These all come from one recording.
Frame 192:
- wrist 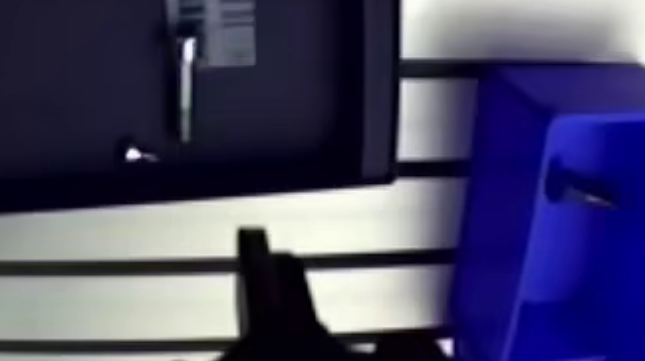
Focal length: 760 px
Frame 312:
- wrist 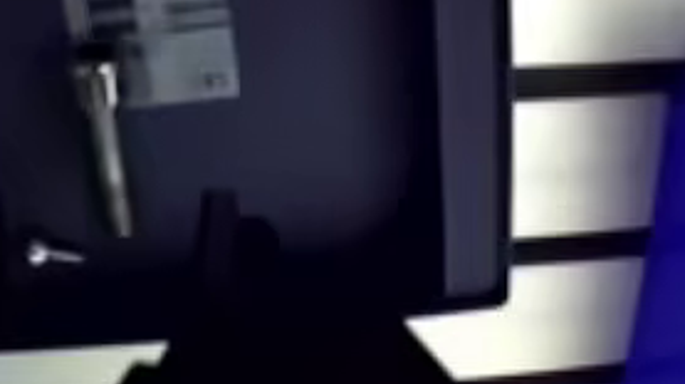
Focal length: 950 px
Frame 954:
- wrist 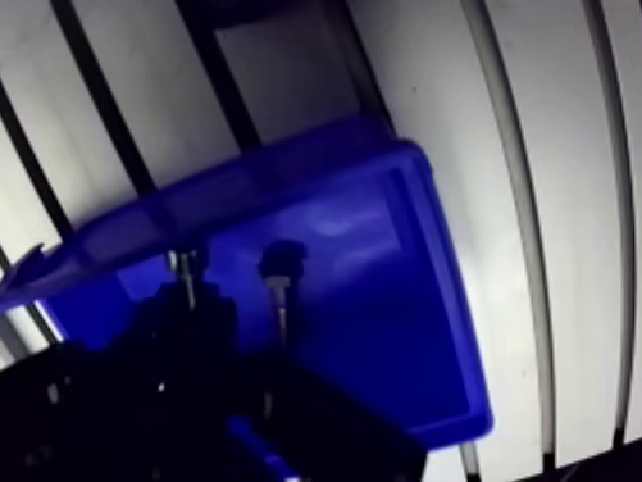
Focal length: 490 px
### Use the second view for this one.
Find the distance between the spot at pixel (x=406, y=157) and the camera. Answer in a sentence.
Measured from the camera, the spot at pixel (x=406, y=157) is 8.8 inches away.

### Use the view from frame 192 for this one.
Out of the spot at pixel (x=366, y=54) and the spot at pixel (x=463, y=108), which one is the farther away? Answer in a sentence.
Of the spot at pixel (x=366, y=54) and the spot at pixel (x=463, y=108), the one with the larger depth is the spot at pixel (x=463, y=108).

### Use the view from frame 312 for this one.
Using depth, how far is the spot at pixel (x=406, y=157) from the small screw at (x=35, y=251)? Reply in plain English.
Straight-line distance, the spot at pixel (x=406, y=157) to the small screw at (x=35, y=251): 3.7 inches.

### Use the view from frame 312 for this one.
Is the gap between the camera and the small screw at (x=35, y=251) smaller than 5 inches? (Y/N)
N.

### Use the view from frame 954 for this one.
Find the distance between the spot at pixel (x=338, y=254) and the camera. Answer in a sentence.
Relative to the camera, the spot at pixel (x=338, y=254) sits at a depth of 8.1 inches.

